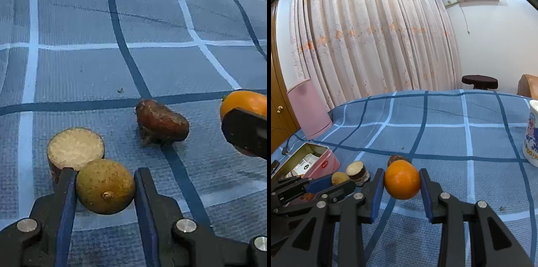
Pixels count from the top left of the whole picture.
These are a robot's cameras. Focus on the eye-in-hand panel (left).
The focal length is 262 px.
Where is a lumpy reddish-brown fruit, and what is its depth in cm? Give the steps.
Pixel: (162, 123)
Endpoints: (138, 124), (185, 117)
Size in the image = sqrt((185 - 138)^2 + (124 - 117)^2) = 48 px
Physical size: about 3.4 cm
Depth = focal length * physical size / size in the image = 262 * 3.4 / 48 = 18.6 cm
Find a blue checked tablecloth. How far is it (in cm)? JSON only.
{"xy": [143, 54], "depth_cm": 29.3}
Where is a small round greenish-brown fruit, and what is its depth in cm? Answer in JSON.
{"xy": [106, 186], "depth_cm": 10.3}
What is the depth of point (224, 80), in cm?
26.2
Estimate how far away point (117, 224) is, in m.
0.143
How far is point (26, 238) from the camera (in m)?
0.072
